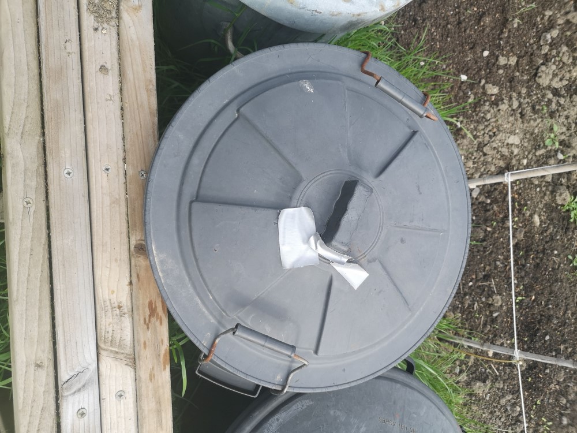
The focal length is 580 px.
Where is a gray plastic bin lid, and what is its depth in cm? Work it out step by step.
Position in the image: (306, 164)
Opposite edges: (263, 52), (347, 384)
Apparent size = √((347 − 263)² + (384 − 52)²) = 342 px
Actual size ≈ 47.4 cm
Depth = focal length × actual size ÷ apparent size = 580 × 47.4 ÷ 342 = 80.4 cm
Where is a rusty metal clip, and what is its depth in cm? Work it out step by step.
Position in the image: (264, 344)
Opposite edges: (217, 336), (308, 364)
Apparent size = √((308 − 217)² + (364 − 336)²) = 95 px
Actual size ≈ 12.5 cm
Depth = focal length × actual size ÷ apparent size = 580 × 12.5 ÷ 95 = 76.3 cm
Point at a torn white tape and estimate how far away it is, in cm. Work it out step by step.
Position in the image: (311, 246)
Opposite edges: (278, 221), (360, 283)
Apparent size = √((360 − 278)² + (283 − 221)²) = 103 px
Actual size ≈ 13.7 cm
Depth = focal length × actual size ÷ apparent size = 580 × 13.7 ÷ 103 = 77.1 cm
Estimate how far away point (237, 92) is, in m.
0.812
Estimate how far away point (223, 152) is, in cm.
79.3
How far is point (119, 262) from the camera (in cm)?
84.1
